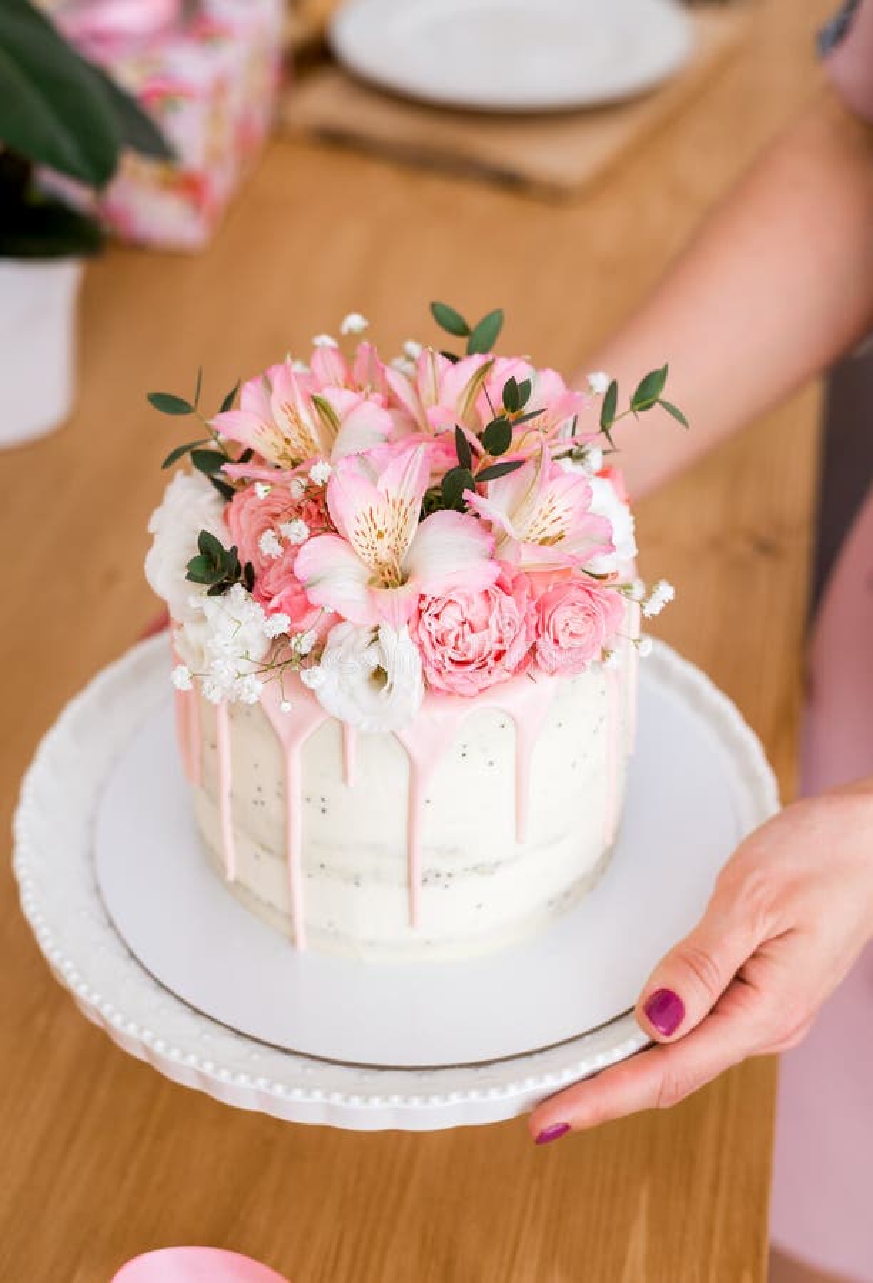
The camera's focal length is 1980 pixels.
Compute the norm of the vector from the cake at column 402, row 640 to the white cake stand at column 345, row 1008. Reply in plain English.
roughly 15.1 centimeters
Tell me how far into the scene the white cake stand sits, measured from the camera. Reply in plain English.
68.8 centimeters, roughly.
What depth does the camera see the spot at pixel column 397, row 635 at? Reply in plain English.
Estimated at 60.9 centimeters.
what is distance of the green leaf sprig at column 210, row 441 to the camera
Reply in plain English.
Around 68.5 centimeters.
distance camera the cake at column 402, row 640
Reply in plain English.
I'd say 61.1 centimeters.
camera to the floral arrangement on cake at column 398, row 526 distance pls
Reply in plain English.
About 61.6 centimeters.
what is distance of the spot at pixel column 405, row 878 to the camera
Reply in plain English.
That's 67.4 centimeters.
